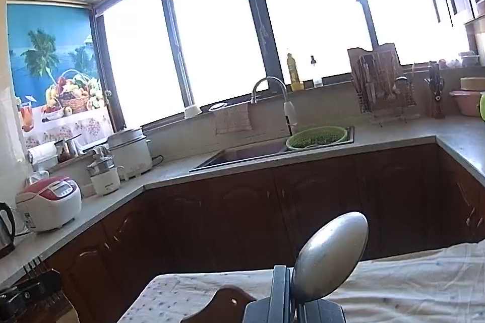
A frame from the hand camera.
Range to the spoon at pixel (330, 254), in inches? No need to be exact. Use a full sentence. From the lens, the spoon at pixel (330, 254) is about 4 in away.
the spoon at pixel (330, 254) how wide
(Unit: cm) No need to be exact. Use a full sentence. The physical width of the spoon at pixel (330, 254) comes out to 2 cm.
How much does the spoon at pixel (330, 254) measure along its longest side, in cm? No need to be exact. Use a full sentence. Taking its longest dimension, the spoon at pixel (330, 254) measures about 4 cm.
